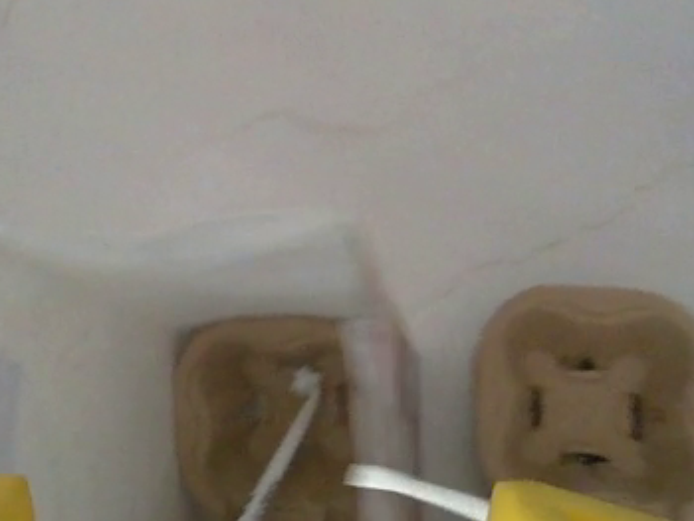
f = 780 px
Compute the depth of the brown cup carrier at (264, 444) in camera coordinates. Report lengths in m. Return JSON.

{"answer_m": 0.399}

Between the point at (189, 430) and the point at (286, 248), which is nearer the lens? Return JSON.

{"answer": "point at (286, 248)"}

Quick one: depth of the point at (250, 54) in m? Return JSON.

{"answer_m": 0.507}

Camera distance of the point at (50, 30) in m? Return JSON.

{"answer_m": 0.532}

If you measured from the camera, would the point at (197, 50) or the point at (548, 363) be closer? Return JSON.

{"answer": "point at (548, 363)"}

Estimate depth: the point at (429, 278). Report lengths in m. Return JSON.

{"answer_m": 0.458}

